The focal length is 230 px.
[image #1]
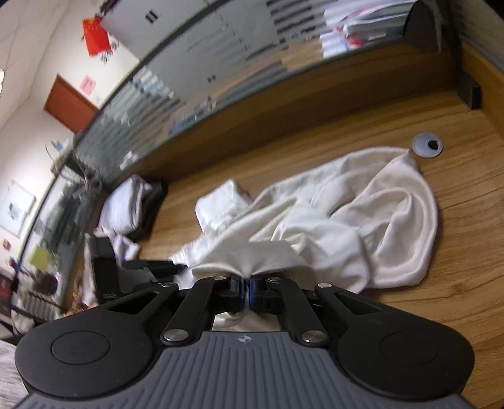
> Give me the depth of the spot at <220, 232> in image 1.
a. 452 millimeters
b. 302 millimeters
a
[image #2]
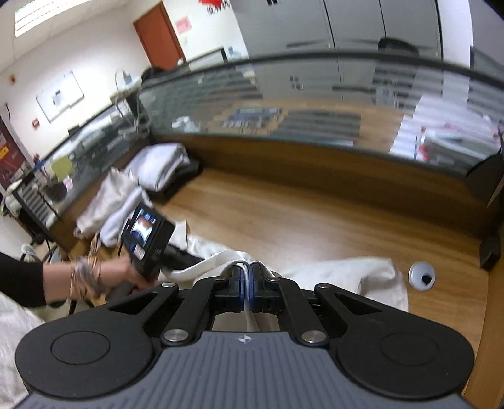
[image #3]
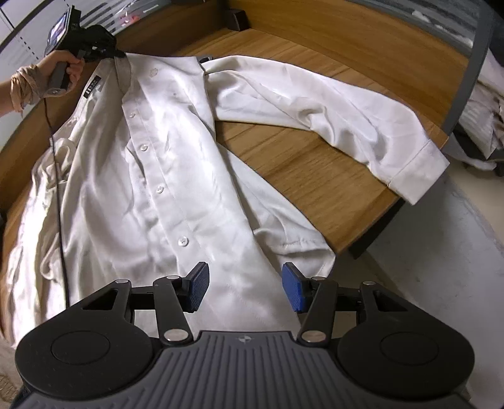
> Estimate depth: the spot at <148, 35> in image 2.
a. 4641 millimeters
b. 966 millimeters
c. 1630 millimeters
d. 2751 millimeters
d
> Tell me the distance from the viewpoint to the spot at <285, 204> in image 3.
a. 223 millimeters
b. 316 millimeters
a
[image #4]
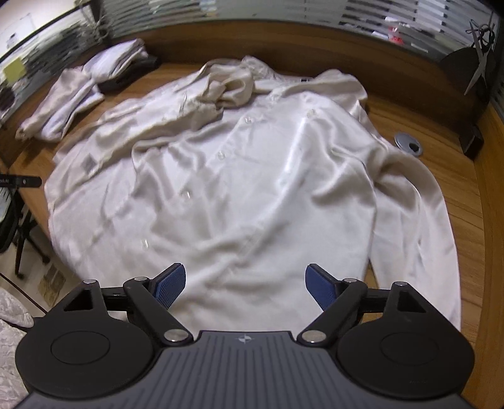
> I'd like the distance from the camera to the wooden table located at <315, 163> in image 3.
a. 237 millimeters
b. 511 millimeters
a
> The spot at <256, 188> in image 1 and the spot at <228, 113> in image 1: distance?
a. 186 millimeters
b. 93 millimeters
a
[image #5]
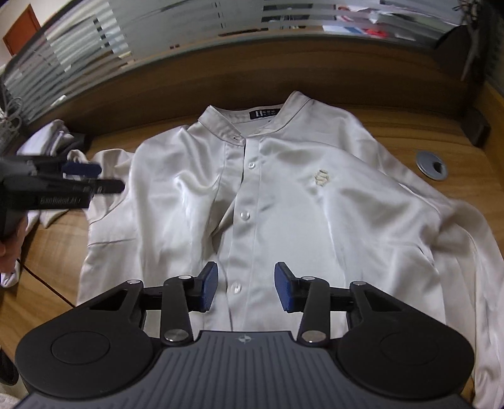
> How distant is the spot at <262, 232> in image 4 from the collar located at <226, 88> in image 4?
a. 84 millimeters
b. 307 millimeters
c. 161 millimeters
b
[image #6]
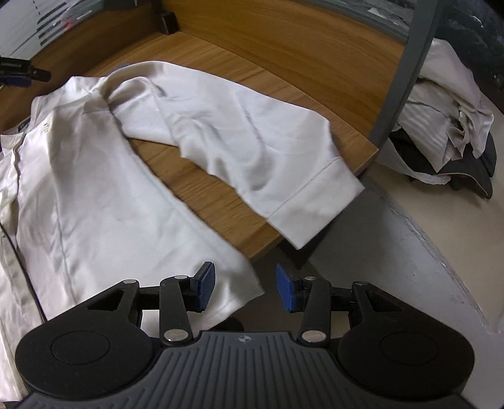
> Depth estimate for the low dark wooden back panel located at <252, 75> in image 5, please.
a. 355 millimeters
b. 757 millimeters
a
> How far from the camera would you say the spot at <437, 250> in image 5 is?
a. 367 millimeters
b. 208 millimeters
b
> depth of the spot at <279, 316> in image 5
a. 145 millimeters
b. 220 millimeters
b
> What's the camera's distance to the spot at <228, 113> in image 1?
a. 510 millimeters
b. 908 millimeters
a
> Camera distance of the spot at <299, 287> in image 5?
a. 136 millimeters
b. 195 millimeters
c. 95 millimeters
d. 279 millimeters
c
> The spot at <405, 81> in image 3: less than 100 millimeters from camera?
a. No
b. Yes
a
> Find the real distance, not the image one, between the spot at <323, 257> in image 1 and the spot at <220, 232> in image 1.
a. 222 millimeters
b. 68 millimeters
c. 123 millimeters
a
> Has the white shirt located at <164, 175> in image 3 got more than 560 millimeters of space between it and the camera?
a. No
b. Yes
a
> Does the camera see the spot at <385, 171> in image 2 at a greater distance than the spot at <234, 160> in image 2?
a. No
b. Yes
a
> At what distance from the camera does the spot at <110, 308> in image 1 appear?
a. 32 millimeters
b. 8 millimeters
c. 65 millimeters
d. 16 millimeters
c
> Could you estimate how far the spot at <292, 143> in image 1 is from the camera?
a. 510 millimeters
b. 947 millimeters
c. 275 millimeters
a
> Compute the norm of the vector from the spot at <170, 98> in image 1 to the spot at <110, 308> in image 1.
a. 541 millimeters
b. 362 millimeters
a
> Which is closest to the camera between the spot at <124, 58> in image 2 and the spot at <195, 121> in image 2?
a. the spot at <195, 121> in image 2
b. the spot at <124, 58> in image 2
a
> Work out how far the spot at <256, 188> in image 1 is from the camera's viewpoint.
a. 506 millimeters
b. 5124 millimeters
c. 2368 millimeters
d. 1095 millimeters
a
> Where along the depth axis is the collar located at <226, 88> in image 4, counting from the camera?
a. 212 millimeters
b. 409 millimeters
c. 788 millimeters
b
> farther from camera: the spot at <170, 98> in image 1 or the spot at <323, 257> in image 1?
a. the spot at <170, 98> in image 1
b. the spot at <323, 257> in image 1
a
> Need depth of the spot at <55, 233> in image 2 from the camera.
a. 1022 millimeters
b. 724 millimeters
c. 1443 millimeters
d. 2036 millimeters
b
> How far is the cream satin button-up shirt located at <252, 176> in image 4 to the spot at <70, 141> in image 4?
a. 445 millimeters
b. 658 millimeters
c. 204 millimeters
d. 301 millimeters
a
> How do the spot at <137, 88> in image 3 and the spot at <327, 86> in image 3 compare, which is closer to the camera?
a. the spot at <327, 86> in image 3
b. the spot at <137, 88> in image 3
a
